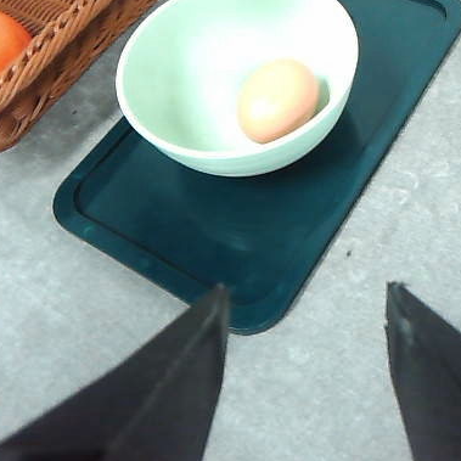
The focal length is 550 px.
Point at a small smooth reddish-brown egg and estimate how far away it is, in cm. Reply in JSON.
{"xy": [279, 94], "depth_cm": 31.4}
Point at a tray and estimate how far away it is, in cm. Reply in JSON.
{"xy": [187, 228], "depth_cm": 31.8}
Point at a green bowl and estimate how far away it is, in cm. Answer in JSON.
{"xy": [190, 56], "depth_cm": 34.0}
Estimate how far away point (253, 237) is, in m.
0.310
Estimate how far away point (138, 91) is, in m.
0.305
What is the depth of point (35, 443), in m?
0.068
